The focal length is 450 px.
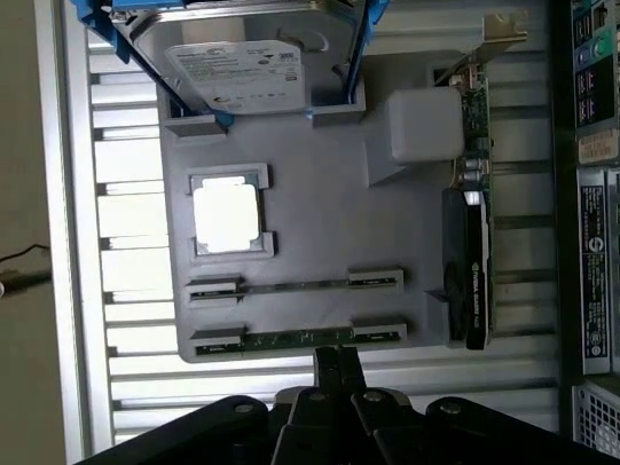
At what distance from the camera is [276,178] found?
0.314 metres

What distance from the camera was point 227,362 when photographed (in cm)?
32.6

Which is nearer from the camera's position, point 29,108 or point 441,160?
point 441,160

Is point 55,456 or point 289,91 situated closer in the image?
point 289,91

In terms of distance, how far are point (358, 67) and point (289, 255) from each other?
0.445 ft

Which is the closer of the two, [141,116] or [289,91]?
[289,91]

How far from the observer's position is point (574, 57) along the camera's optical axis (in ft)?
0.995

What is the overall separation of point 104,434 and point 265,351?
5.71 inches

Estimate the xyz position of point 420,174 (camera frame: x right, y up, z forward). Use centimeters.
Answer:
(7.6, 4.0, 31.5)

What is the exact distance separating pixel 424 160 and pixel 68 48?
0.921ft

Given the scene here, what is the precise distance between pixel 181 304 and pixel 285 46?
195mm

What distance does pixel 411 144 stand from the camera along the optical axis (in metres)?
0.179

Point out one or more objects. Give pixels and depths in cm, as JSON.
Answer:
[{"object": "ram", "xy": [279, 341], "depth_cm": 30.3}, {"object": "expansion card", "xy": [470, 253], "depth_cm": 24.6}, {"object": "parts tray", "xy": [314, 242], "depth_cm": 31.5}, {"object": "processor chip", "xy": [227, 211], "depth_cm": 30.1}, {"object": "hard drive", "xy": [246, 62], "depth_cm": 21.7}]

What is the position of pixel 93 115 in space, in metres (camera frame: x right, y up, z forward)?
(-0.157, 0.085, 0.321)

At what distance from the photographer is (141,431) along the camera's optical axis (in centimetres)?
32.7

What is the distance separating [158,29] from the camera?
0.177 m

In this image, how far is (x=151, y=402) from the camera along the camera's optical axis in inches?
12.92

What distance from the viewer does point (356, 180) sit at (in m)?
0.314
